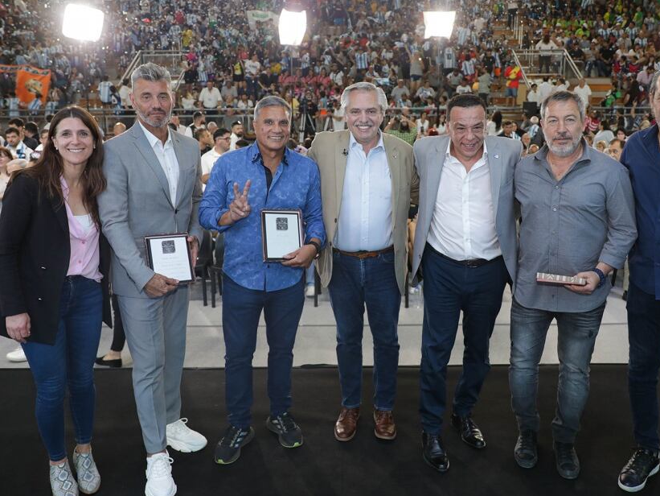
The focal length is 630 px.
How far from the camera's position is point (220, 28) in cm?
2116

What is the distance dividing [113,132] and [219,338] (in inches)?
279

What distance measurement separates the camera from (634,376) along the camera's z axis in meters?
2.87

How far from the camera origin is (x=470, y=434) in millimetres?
3235

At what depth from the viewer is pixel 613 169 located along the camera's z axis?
8.91 feet

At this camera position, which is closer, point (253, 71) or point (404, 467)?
point (404, 467)

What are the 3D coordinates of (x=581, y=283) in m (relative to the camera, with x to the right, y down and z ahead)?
(1.08, 0.15, 2.65)

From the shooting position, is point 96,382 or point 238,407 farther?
point 96,382

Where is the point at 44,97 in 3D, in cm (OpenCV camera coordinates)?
(-596, -314, 1367)

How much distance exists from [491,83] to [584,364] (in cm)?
1450

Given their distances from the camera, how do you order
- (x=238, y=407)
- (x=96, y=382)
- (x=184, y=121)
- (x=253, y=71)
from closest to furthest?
(x=238, y=407), (x=96, y=382), (x=184, y=121), (x=253, y=71)

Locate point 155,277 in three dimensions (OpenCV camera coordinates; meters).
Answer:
(-0.75, 0.13, 2.78)

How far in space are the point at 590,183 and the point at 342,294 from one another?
1304 millimetres

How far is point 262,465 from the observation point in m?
3.11

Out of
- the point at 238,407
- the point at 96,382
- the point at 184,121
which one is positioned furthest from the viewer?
the point at 184,121

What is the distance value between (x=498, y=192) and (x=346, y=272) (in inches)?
33.6

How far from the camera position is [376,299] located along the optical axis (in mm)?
3220

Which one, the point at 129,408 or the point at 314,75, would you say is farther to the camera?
the point at 314,75

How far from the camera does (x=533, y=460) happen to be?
301 cm

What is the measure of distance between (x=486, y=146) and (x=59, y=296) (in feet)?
6.58

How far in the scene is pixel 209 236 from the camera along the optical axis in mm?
5563

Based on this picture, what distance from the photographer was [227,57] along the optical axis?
17927 millimetres

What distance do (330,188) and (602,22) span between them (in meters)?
19.5
